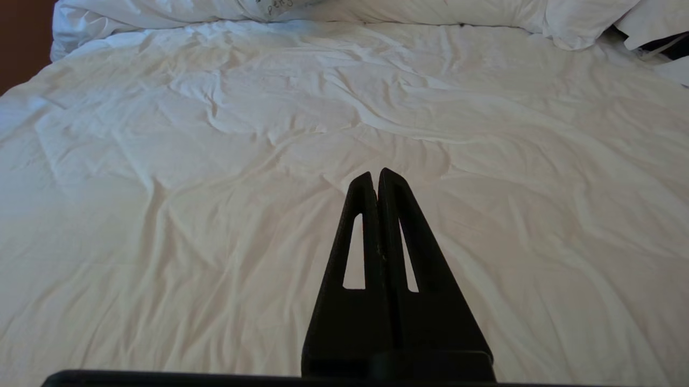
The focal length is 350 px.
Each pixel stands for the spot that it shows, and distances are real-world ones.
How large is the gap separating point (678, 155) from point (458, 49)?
1.751 ft

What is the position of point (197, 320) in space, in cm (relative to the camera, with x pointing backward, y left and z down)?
(-38.0, 16.0, 13.4)

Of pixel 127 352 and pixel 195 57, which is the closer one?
pixel 127 352

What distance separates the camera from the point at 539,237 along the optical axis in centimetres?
44.7

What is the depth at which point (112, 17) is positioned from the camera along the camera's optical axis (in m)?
1.02

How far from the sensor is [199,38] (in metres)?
1.01

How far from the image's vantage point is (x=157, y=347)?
362mm

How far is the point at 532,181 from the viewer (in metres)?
0.52

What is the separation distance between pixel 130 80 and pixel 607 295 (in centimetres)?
99.1

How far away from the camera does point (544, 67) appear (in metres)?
0.81

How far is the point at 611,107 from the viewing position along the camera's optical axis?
2.210 feet

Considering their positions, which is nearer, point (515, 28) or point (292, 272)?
point (292, 272)

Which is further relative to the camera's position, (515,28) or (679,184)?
(515,28)

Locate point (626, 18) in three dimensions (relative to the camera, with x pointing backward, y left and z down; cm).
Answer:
(-83.6, -68.6, -43.7)

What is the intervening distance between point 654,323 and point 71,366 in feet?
1.98

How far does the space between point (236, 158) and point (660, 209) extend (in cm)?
63.1

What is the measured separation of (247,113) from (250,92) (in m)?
0.09

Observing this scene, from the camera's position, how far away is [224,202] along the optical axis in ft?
1.67

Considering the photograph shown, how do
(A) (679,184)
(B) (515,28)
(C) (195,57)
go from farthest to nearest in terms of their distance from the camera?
(B) (515,28)
(C) (195,57)
(A) (679,184)

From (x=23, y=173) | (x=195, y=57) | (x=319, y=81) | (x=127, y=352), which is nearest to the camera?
(x=127, y=352)

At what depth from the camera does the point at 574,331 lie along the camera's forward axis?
1.174 ft

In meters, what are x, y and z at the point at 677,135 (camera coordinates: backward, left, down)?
(-0.600, -0.582, -0.109)

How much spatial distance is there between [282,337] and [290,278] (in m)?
0.07
